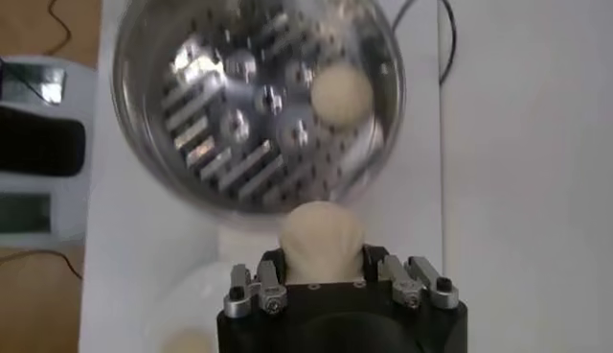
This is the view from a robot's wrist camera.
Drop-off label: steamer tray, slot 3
Operator: Is the breadth of the baozi seen at column 343, row 92 smaller than 16 cm?
Robot: yes
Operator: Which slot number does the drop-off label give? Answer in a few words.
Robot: Slot 3
Operator: How far is the baozi seen at column 343, row 92 from where the picture was taken?
Robot: 37 cm
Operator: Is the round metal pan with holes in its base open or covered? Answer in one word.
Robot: Open
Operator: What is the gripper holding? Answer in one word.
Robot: Bun
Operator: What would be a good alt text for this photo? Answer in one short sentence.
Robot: A robot gripper holds a pale round bun beside a shiny metal steamer pan on a white table.
